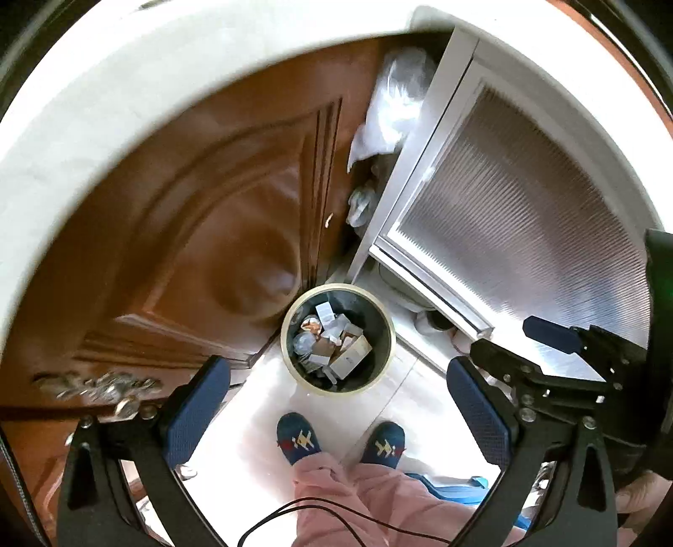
Q: From the camera, how far is the trash near (x=329, y=346)? Round it.
A: Roughly 61 cm
Q: Tell me how far into the scene the floor near (x=253, y=442) sits, measured from the camera. Round it.
A: Roughly 60 cm
Q: Estimate the distance between the camera and the spot at (x=402, y=205). Round it.
A: Roughly 30 cm
Q: What's the z-distance of the cabinet near (x=202, y=253) from the camera? Round it.
A: Roughly 16 cm
